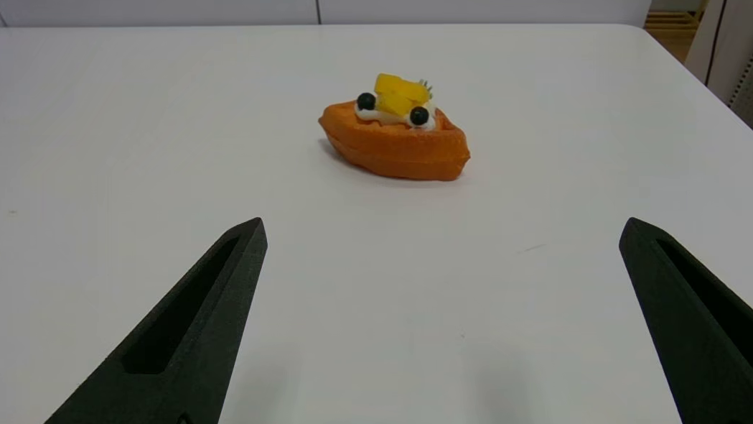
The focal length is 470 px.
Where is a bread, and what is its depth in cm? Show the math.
Location: (395, 131)
Endpoints: (368, 92), (424, 180)
Span in the image = √((424 − 368)² + (180 − 92)²) = 104 px
Actual span ≈ 6.8 cm
Distance = focal length × actual span ÷ span in the image = 470 × 6.8 ÷ 104 = 30.7 cm
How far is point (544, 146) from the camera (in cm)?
35.3
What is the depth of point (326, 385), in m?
0.191
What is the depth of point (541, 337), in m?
0.209
